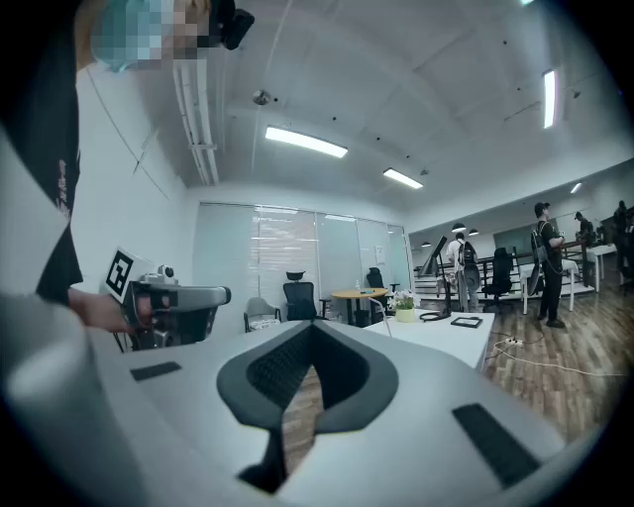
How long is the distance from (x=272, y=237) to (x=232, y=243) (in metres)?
0.717

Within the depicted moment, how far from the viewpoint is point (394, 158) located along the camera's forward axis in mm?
3027

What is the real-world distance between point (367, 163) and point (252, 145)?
2.592 m

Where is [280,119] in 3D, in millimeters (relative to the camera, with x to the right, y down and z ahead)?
(-623, -2292, 2074)

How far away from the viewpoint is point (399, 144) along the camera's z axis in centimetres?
272.7

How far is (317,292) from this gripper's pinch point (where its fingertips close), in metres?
2.808

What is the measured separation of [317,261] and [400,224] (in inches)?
122.46

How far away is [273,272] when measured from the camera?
255.5 centimetres

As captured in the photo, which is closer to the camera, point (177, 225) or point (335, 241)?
point (177, 225)

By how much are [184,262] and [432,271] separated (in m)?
3.057

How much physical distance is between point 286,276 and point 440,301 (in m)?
4.111

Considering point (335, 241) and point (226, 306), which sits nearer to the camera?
point (226, 306)

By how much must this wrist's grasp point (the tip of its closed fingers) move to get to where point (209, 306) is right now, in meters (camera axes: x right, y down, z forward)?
(-0.127, 0.016, 0.052)

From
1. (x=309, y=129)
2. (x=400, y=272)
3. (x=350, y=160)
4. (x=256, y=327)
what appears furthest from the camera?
(x=400, y=272)

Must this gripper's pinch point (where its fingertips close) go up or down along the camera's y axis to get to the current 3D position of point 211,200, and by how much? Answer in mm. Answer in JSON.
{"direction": "up", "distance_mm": 952}

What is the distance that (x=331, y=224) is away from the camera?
10.590 feet

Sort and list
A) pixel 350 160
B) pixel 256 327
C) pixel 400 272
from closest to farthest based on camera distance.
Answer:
pixel 256 327 < pixel 350 160 < pixel 400 272

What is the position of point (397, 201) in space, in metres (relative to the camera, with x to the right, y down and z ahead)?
(2.650, -1.625, 4.436)

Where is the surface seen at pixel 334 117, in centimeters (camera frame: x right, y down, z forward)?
(31.5, -239.6, 215.0)

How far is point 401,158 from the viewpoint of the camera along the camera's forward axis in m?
3.119

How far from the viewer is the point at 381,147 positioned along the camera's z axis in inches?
111.02

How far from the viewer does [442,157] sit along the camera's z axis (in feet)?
9.294

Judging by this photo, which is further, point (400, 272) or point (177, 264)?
point (400, 272)

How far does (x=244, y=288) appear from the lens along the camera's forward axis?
2.304 meters

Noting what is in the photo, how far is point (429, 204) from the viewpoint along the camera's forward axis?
12.362ft

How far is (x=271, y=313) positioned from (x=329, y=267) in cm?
140.7

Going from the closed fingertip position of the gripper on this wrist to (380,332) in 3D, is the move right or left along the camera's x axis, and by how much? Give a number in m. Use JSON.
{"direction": "right", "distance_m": 0.362}
